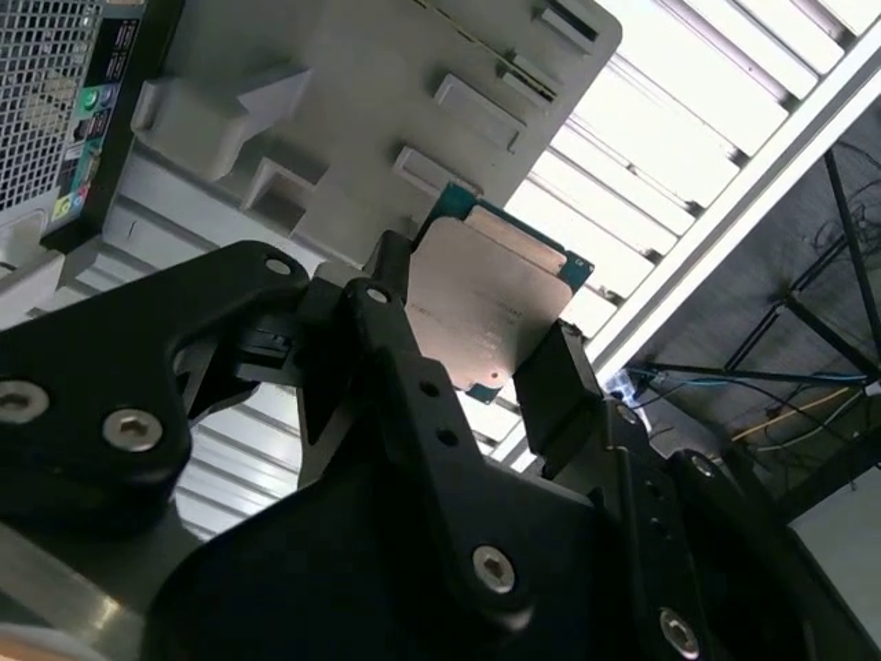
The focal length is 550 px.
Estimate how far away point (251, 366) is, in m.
0.101
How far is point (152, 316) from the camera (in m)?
0.078
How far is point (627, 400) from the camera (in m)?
1.407
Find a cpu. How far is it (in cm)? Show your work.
Pixel: (485, 282)
Edges: (410, 257), (542, 337)
Size in pixels = √((542 − 410)² + (337 − 257)²) = 154 px
Actual size ≈ 4.2 cm
Distance = focal length × actual size ÷ size in pixels = 550 × 4.2 ÷ 154 = 15.0 cm
